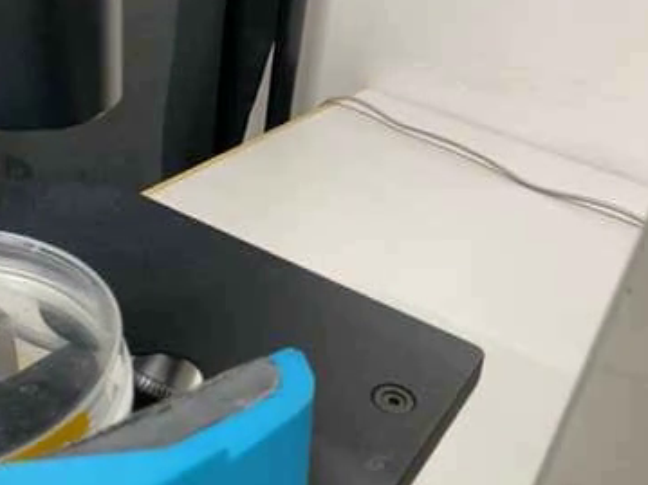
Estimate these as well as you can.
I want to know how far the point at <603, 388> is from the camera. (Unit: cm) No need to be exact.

Roughly 11 centimeters from the viewpoint.

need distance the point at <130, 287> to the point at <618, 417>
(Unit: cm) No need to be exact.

My estimate is 17 centimeters.

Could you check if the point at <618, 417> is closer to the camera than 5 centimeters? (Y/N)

N

